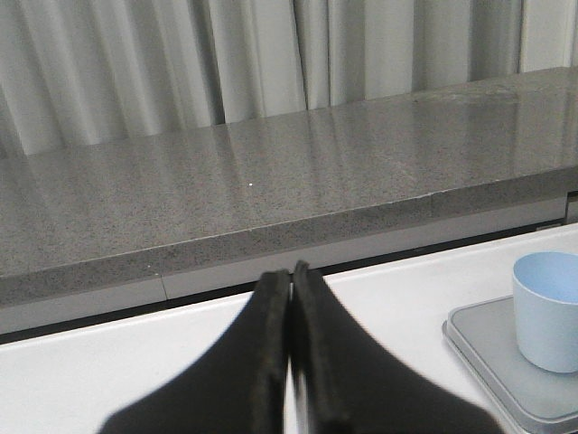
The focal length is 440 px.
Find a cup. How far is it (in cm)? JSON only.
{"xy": [545, 275], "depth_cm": 40.6}
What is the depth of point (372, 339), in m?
0.080
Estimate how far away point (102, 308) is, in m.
0.585
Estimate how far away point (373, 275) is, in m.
0.609
